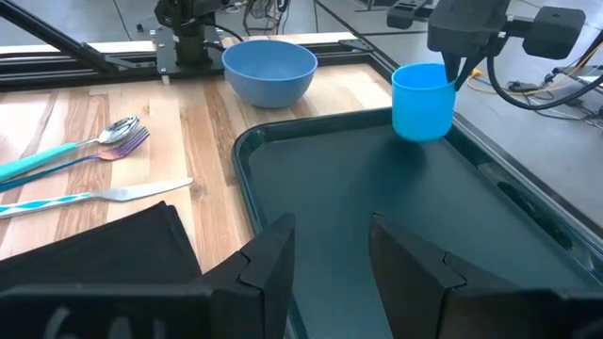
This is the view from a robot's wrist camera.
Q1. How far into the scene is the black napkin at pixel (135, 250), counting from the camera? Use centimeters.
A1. Around 29.7 centimeters

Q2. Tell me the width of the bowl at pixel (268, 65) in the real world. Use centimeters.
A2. Around 13.5 centimeters

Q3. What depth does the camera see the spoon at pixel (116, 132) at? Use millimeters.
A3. Around 411 millimeters

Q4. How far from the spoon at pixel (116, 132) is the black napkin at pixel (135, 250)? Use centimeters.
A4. Around 19.5 centimeters

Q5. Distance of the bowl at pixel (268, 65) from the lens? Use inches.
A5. Around 21.8 inches

